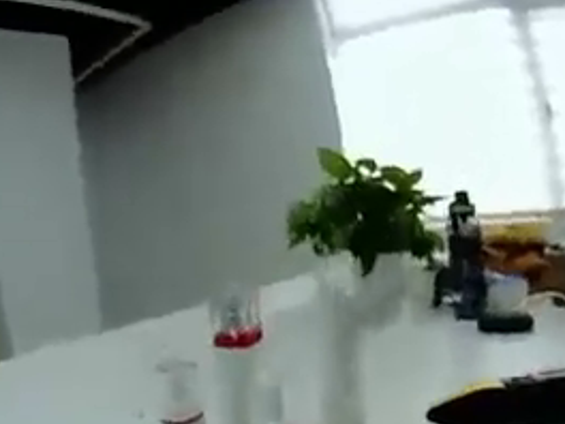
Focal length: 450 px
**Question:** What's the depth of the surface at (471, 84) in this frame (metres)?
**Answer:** 2.111

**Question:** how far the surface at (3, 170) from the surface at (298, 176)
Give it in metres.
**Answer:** 1.758

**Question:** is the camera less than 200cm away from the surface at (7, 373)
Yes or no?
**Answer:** Yes.

